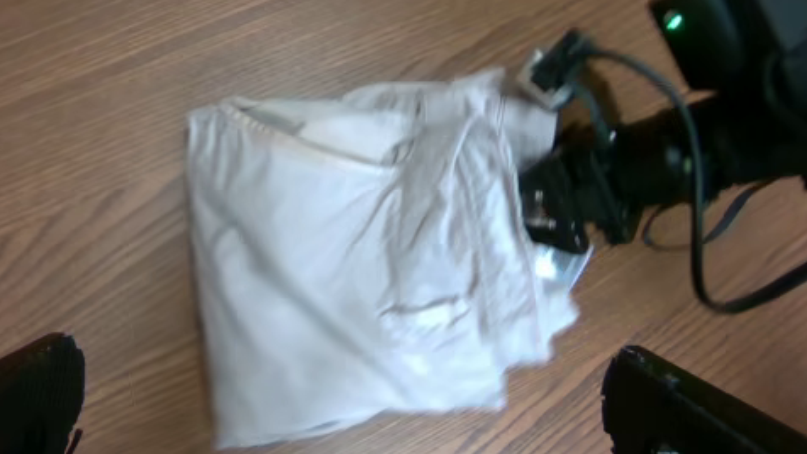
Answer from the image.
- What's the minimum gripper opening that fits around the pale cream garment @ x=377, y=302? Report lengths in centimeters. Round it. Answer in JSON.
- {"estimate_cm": 22}
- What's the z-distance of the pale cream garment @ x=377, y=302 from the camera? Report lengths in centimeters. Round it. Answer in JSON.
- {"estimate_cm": 35}
